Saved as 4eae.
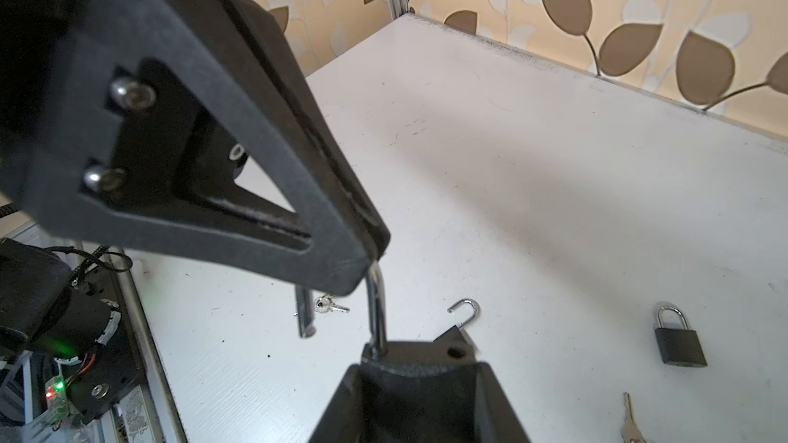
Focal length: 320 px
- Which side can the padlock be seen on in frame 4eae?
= right
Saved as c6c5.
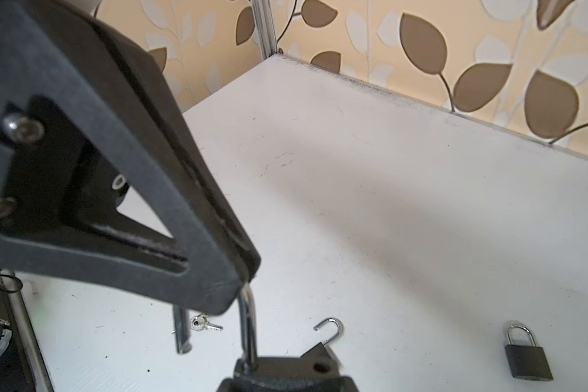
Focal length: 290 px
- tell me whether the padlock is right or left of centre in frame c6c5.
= right
